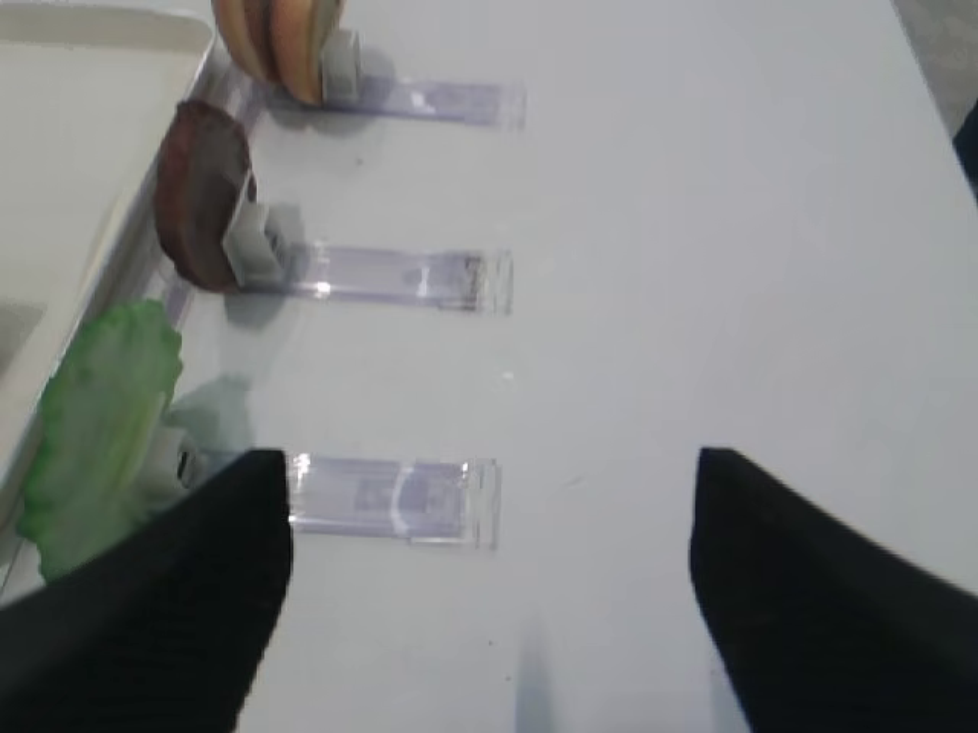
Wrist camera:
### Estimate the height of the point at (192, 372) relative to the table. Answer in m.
0.000

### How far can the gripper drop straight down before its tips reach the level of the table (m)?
0.195

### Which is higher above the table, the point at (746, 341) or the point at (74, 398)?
point at (74, 398)

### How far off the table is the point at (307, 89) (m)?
0.032

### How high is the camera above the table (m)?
0.309

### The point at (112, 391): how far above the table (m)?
0.075

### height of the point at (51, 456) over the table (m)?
0.093

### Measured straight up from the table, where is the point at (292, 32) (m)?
0.068

